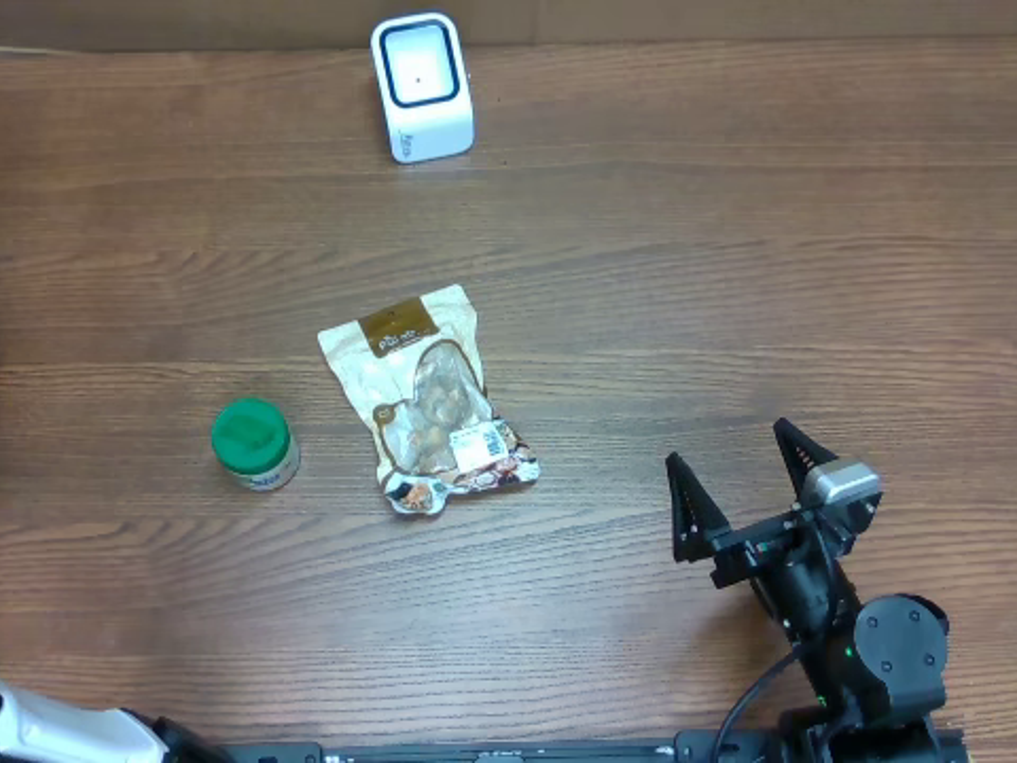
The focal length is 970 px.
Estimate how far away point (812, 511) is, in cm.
75.9
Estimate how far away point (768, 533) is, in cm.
68.3
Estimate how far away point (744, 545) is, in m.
0.677
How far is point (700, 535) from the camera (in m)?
0.682
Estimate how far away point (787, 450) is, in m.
0.763
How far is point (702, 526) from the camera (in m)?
0.684
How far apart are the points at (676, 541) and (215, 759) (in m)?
0.383
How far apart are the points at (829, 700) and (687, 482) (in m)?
0.175
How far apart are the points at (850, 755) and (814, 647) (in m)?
0.071
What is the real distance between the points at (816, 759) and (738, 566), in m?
0.133
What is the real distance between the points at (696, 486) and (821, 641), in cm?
13.4
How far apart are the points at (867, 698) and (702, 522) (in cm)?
15.2
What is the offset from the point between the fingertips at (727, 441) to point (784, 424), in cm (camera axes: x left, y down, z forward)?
-4.6, -1.3, 0.3
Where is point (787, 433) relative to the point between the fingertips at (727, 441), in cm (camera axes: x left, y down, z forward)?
-4.7, -0.6, 0.4
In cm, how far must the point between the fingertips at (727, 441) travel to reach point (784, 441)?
4.9
